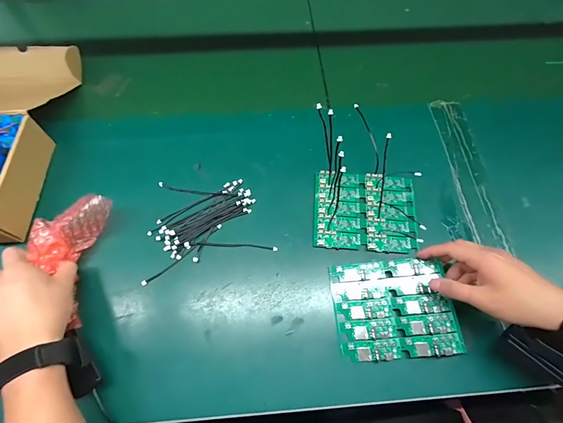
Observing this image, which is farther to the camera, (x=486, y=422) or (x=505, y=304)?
(x=486, y=422)

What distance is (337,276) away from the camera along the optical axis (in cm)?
42.9

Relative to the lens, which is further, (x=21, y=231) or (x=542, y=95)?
(x=542, y=95)

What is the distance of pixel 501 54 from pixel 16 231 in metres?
0.96

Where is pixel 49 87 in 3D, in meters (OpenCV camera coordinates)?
(-0.407, -0.218, 0.555)

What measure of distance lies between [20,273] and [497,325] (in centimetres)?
55.5

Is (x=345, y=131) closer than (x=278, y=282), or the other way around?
(x=278, y=282)

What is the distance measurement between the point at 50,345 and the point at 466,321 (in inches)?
18.41

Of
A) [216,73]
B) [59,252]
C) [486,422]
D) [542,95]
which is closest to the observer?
[59,252]

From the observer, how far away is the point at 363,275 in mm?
426

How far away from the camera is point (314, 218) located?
463 millimetres

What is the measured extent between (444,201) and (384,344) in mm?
234

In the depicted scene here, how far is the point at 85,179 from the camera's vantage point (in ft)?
1.58

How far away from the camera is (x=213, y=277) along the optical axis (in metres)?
0.43

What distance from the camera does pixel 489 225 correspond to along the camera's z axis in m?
0.46

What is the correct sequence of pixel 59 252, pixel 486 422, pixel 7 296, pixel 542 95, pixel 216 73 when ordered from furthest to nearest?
pixel 542 95, pixel 216 73, pixel 486 422, pixel 59 252, pixel 7 296

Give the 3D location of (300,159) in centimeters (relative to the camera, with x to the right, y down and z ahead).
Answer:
(3.0, -8.5, 51.5)

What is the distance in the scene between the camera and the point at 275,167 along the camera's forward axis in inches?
19.80

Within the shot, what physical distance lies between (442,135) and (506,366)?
1.138 feet

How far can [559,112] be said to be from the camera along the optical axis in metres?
0.73

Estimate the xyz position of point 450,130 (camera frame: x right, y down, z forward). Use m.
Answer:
(0.285, -0.136, 0.534)

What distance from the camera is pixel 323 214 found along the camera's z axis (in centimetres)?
45.8

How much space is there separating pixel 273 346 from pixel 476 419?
335 millimetres
